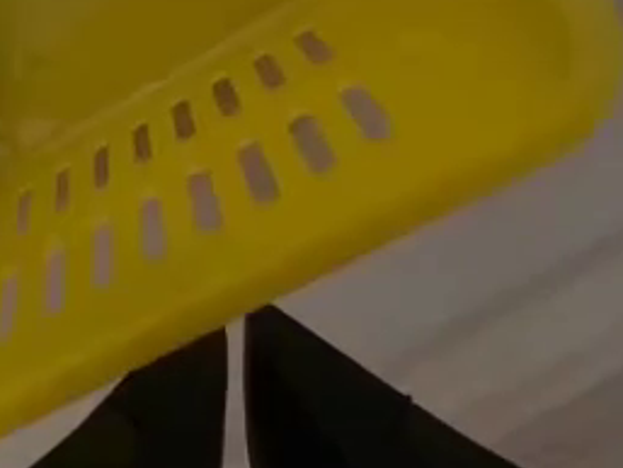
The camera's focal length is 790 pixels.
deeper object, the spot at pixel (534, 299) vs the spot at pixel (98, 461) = The spot at pixel (534, 299).
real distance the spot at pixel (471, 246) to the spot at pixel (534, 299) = 16mm.
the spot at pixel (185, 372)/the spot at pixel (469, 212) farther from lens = The spot at pixel (469, 212).
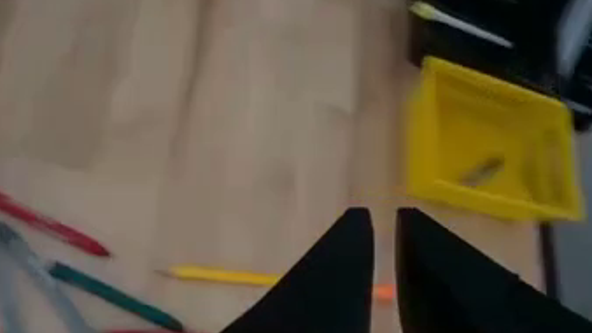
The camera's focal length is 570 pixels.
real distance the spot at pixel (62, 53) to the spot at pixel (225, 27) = 124mm.
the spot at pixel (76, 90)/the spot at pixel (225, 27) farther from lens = The spot at pixel (225, 27).
